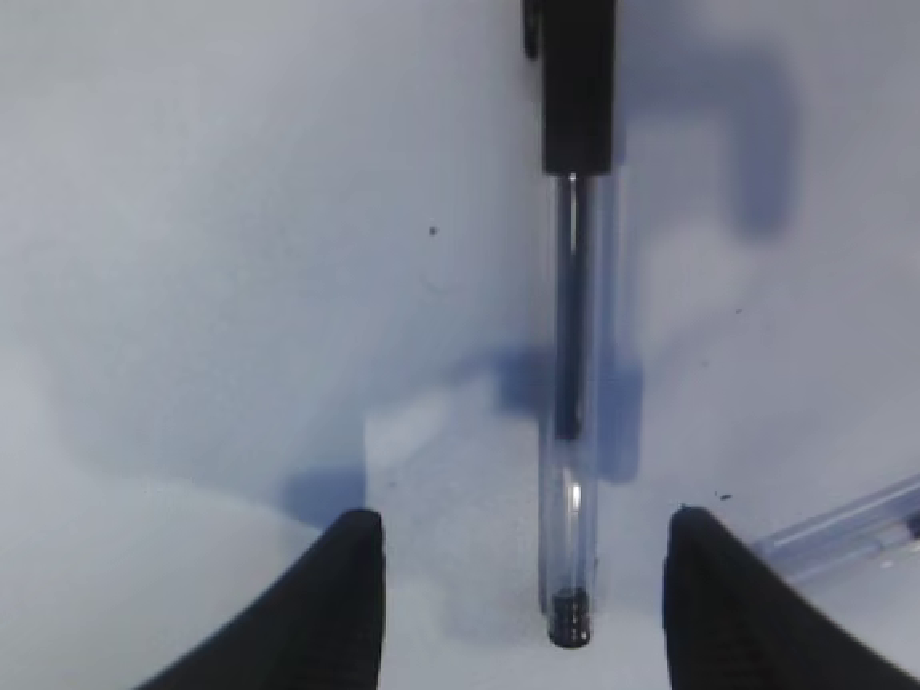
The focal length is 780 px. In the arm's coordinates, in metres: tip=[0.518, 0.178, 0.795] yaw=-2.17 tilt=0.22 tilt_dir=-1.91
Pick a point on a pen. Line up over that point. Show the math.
Pen: at (570, 32)
Where the gripper would land: (502, 504)
Offset right in the image: about 0.008 m
Offset up in the image: about 0.077 m
Image right, in the arm's axes = (cos(yaw), sin(yaw)) = (cos(-2.17), sin(-2.17)) = (-0.564, -0.826)
Image up, in the arm's axes = (-sin(yaw), cos(yaw)) = (0.826, -0.564)
Move = offset right * image right + offset up * image up = 0.008 * (-0.564, -0.826) + 0.077 * (0.826, -0.564) = (0.059, -0.050) m
New position = tip + move = (0.518, 0.178) + (0.059, -0.050) = (0.577, 0.128) m
Length of the move = sqrt(0.059^2 + (-0.050)^2) = 0.077 m
Lined up already (within 0.02 m)? 0.077 >= 0.02, so no
